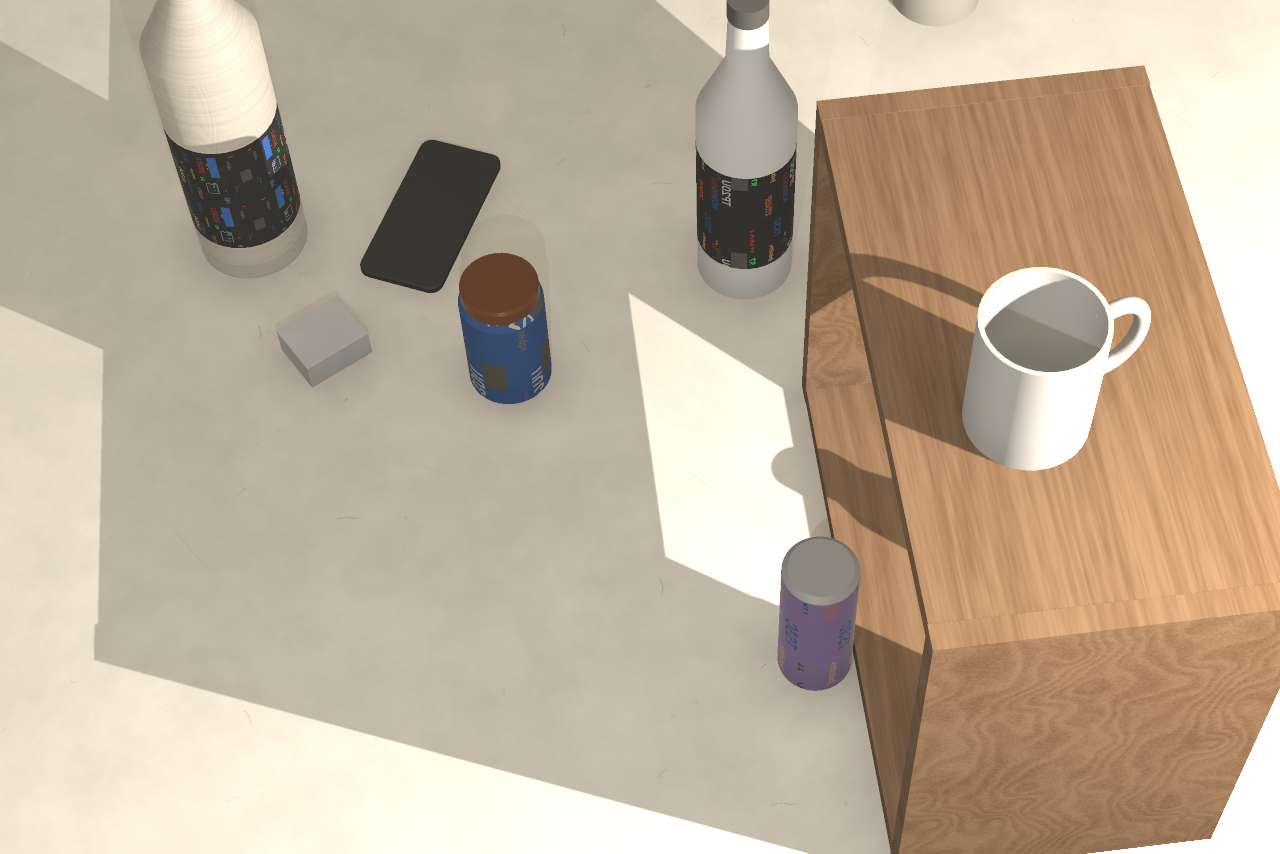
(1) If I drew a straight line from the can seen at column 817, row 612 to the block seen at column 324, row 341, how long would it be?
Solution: 0.48 meters
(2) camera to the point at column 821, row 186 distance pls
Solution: 1.52 meters
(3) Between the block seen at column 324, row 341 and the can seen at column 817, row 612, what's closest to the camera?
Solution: the can
